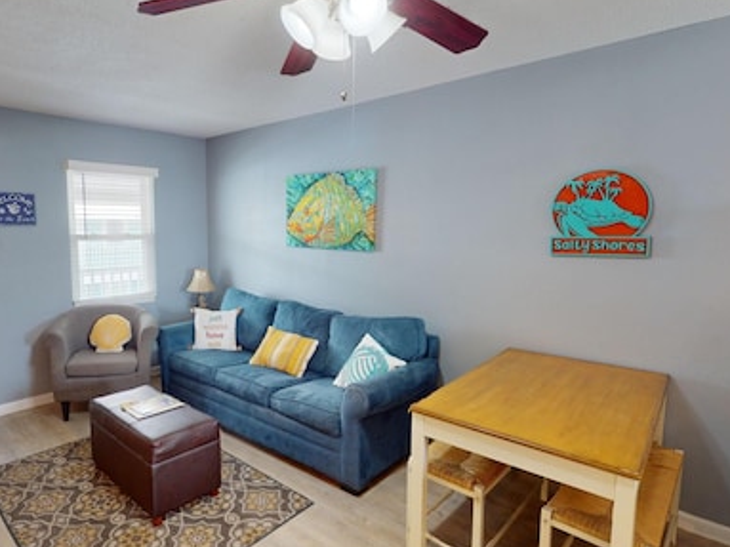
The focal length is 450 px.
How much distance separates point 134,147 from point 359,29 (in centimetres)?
336

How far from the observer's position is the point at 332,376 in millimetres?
3161

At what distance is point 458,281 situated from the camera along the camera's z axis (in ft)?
10.0

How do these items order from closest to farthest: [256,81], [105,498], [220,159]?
[105,498] < [256,81] < [220,159]

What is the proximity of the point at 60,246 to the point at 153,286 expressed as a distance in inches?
36.5

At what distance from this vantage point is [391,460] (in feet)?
9.04

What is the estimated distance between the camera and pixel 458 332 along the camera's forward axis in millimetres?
3070

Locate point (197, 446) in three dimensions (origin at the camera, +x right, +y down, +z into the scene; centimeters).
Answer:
(-88, 90, 224)

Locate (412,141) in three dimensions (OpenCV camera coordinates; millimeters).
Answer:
(289, -892, 3159)

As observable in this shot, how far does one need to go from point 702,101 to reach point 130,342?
153 inches

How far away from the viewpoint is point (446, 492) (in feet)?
8.29

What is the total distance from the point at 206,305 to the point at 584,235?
345 cm

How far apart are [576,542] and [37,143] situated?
432 cm

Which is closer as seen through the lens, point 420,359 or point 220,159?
point 420,359

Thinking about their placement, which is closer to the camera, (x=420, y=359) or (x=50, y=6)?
(x=50, y=6)

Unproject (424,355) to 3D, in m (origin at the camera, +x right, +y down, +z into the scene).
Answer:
(0.35, 0.53, 3.04)

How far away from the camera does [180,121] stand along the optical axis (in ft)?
12.0

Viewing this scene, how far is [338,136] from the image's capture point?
3.52 metres

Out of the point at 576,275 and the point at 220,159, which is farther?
the point at 220,159

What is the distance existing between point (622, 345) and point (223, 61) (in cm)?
260

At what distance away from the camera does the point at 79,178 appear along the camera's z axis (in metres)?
3.53

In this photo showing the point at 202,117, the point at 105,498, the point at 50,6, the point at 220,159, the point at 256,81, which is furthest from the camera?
the point at 220,159

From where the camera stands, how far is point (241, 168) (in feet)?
13.9
